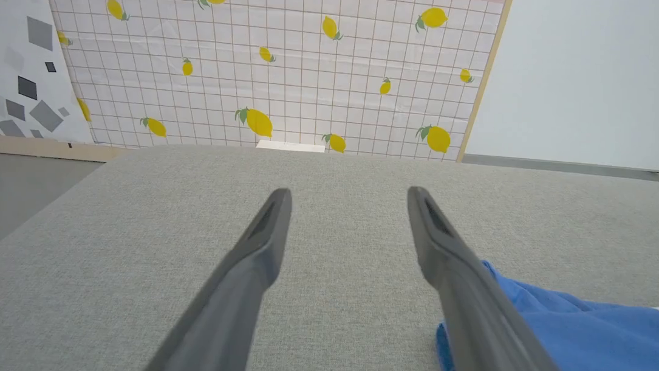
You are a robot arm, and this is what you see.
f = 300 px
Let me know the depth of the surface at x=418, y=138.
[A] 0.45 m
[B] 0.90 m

B

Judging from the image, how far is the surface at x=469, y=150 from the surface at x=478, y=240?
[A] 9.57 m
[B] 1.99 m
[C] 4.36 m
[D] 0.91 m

D

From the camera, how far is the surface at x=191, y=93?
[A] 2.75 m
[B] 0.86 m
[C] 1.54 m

B

